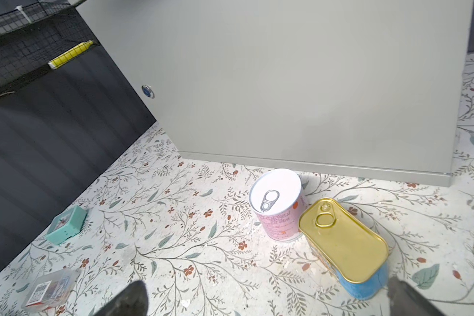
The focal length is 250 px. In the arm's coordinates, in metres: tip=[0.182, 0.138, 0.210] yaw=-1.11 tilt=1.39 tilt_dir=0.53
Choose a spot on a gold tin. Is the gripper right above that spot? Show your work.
Gold tin: at (345, 241)
Going straight down, the gripper lands: below the image
Gap right in the image: about 0.034 m
Gap up in the image: about 0.109 m
Image right, in the arm's axes = (cos(yaw), sin(yaw)) = (cos(-1.11), sin(-1.11)) = (0.445, -0.896)
Image up, in the arm's axes = (-sin(yaw), cos(yaw)) = (0.896, 0.445)
Move = gap right * image right + gap up * image up = 0.034 * (0.445, -0.896) + 0.109 * (0.896, 0.445) = (0.113, 0.018) m
Target = tip + move = (0.182, 0.138) + (0.113, 0.018) = (0.295, 0.156) m
Length of the move = sqrt(0.113^2 + 0.018^2) = 0.114 m
Lined up (within 0.02 m)? 0.114 >= 0.02, so no
